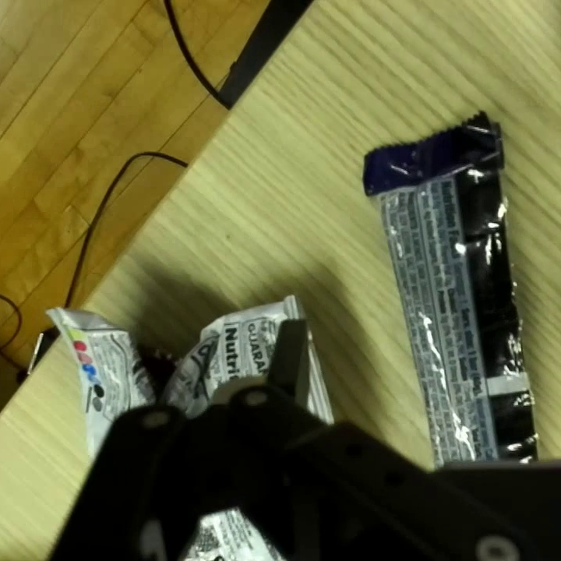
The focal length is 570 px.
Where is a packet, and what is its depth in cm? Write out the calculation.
Location: (431, 178)
Opposite edges: (401, 300), (513, 286)
Size in pixels = √((513 - 401)² + (300 - 286)²) = 113 px
Physical size ≈ 3.7 cm
Depth = focal length × physical size / size in pixels = 570 × 3.7 / 113 = 18.7 cm
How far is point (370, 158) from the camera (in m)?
0.187
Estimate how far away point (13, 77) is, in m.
1.037
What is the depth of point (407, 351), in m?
0.207
